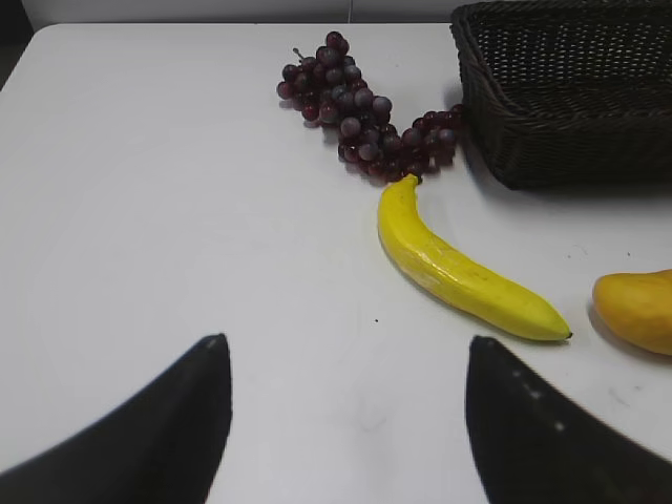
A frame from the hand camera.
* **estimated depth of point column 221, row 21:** 67.0cm
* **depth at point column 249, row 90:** 57.1cm
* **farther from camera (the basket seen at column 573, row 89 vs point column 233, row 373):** the basket seen at column 573, row 89
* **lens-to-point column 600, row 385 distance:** 35.9cm
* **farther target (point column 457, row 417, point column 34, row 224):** point column 34, row 224
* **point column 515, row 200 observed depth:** 47.2cm
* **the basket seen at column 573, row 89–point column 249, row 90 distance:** 35.0cm
